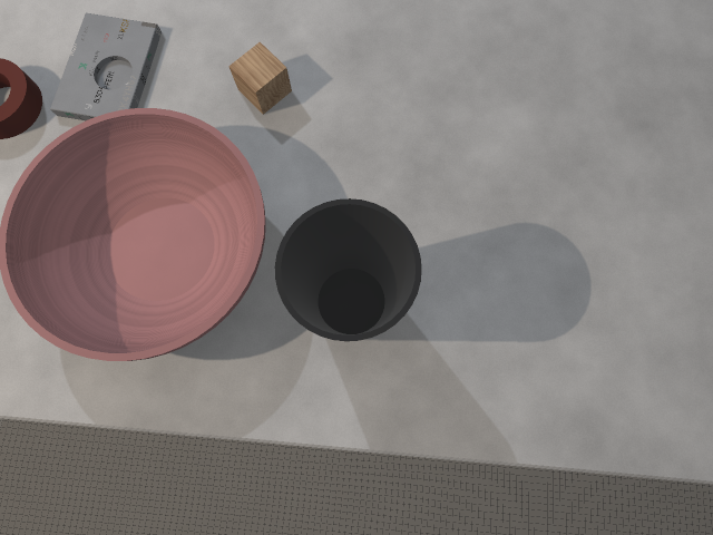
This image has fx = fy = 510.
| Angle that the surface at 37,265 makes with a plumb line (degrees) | 33 degrees |
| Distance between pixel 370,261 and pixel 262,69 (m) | 0.16 m |
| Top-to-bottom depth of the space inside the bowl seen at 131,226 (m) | 0.05 m |
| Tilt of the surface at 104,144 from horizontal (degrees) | 63 degrees |
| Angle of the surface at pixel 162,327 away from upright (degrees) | 51 degrees |
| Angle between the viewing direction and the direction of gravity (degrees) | 14 degrees |
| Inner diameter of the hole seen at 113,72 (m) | 0.03 m |
